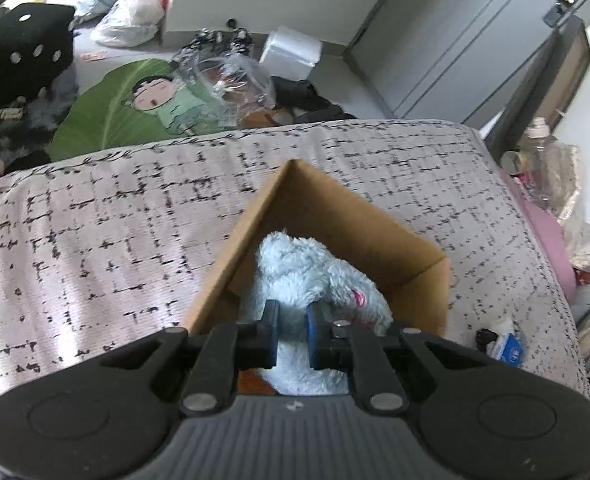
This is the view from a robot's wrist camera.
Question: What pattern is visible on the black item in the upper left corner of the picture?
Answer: It has a pattern of white polka dots.

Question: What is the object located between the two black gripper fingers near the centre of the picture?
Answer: It is a fluffy, light blue-grey plush toy.

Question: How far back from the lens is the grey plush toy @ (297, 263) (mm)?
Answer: 151 mm

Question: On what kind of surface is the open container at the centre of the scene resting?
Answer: It is resting on a flat surface covered with a light-coloured patterned cloth.

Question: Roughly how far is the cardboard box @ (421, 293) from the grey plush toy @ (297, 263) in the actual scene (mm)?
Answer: 141 mm

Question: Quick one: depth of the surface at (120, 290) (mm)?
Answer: 215 mm

